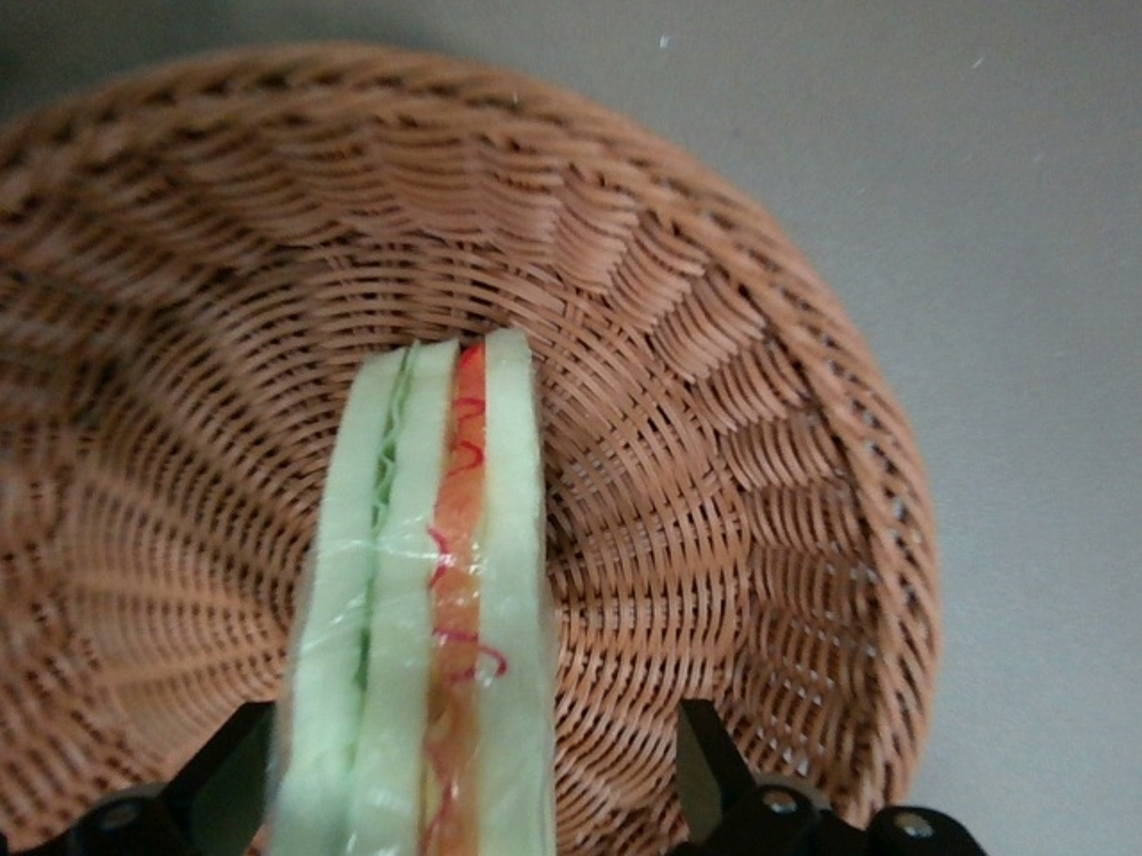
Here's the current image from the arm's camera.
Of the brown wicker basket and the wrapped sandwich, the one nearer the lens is the wrapped sandwich.
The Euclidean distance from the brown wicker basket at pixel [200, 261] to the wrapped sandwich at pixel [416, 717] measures 13.5 centimetres.
